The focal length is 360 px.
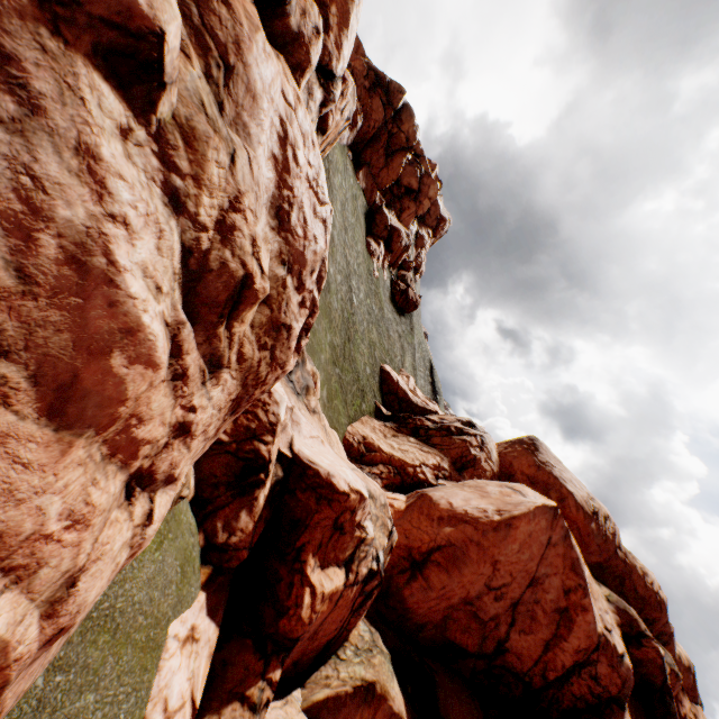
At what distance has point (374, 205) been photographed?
182ft

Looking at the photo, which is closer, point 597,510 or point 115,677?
point 115,677

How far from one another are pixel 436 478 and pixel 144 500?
30.8 meters

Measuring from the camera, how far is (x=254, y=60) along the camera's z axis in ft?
12.2

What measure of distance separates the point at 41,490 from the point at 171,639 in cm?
617

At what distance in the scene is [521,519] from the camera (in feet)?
68.6

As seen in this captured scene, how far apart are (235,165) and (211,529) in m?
8.53

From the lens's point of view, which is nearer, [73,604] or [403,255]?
[73,604]

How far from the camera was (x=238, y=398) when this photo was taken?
515 cm

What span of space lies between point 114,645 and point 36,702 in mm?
1132

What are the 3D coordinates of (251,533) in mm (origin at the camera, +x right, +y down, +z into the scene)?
(-2895, 4636, 9602)

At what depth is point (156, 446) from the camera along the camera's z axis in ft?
12.4

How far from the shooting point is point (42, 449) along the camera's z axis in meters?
2.62

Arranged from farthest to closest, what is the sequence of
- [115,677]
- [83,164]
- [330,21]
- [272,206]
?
1. [330,21]
2. [115,677]
3. [272,206]
4. [83,164]

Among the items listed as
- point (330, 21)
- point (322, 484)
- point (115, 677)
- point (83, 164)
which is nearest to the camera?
point (83, 164)

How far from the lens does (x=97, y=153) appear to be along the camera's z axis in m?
2.45

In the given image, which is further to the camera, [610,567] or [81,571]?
[610,567]

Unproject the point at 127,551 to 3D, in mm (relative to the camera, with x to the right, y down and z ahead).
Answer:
(-2438, 2013, 3777)

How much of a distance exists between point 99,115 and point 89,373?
1802 mm

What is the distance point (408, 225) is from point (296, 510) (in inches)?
2636

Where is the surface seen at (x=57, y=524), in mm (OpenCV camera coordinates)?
(-2412, 1316, 2875)

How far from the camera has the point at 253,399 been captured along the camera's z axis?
546cm

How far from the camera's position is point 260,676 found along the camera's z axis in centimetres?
1001
